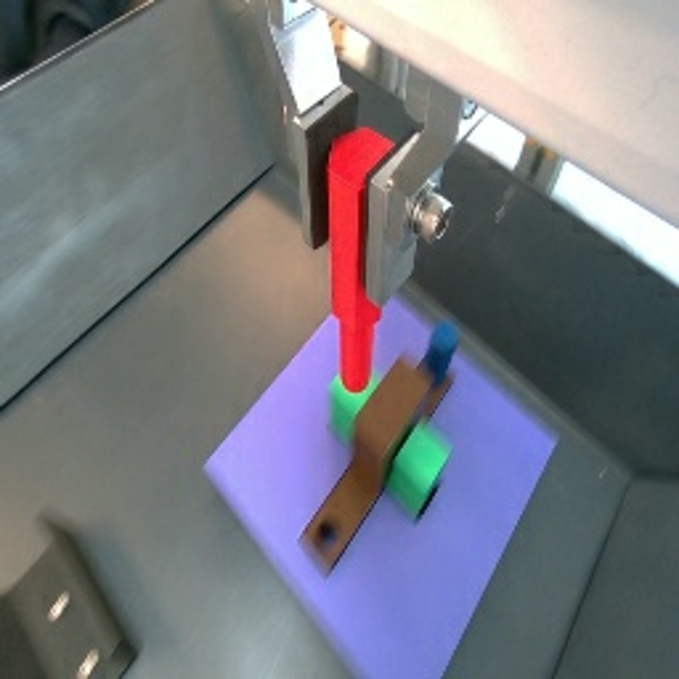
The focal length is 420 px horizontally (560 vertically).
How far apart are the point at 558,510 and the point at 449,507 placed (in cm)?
13.5

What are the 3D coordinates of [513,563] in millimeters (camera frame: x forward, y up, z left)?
(386, -158, -170)

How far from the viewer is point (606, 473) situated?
42.2cm

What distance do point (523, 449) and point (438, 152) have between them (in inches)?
12.91

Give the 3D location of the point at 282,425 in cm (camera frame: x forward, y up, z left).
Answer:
(38.8, -6.1, 4.6)

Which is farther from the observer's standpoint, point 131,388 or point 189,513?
point 131,388

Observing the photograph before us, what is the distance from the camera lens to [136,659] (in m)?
0.354

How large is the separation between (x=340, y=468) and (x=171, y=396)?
0.212 meters

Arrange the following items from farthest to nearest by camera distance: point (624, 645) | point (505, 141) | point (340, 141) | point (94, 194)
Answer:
1. point (94, 194)
2. point (505, 141)
3. point (624, 645)
4. point (340, 141)

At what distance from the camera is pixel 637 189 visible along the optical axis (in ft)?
0.198

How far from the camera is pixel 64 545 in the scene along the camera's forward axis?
0.357 m

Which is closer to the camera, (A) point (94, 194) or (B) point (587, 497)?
(B) point (587, 497)

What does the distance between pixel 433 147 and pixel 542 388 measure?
41.2 centimetres

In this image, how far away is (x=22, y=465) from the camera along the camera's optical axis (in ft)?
1.404

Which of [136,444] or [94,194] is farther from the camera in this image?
[94,194]

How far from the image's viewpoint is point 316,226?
0.147 metres

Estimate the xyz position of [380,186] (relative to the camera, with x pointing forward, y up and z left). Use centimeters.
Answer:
(11.1, 3.1, -1.3)

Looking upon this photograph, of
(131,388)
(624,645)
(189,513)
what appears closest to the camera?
(624,645)

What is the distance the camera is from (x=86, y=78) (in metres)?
0.489

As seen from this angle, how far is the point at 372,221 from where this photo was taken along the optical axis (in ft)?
0.395

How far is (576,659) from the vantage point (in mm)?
338

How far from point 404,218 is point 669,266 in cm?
31.0

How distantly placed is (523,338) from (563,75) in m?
0.416
